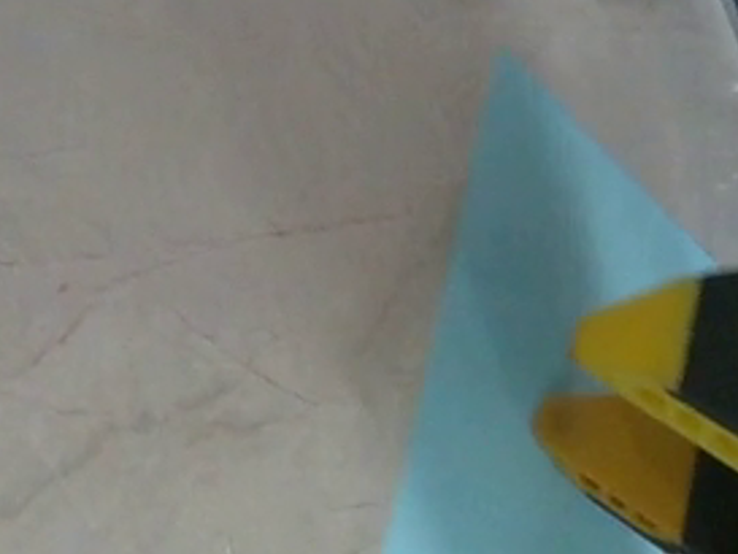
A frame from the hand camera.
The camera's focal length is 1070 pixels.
Q1. Estimate depth: the surface at (x=252, y=528).
A1. 289 mm

Q2. What distance is there between the surface at (x=74, y=20) and the surface at (x=736, y=155)?
A2. 389 mm

Q3. Tell me the distance from the viewpoint to the surface at (x=296, y=122).
A3. 308 mm

Q4. When you look at this photo, can you tell me which of the two, the surface at (x=736, y=155) or the surface at (x=74, y=20), is positioned farther away from the camera that took it?
A4. the surface at (x=736, y=155)

Q5. Give me the depth of the surface at (x=6, y=417).
A5. 229 mm

Q6. I'm trying to tell which is farther from the camera, the surface at (x=323, y=476) or the surface at (x=471, y=217).
A6. the surface at (x=471, y=217)

Q7. How much is the distance from the surface at (x=296, y=122) to the surface at (x=6, y=417)?
A7. 124 mm

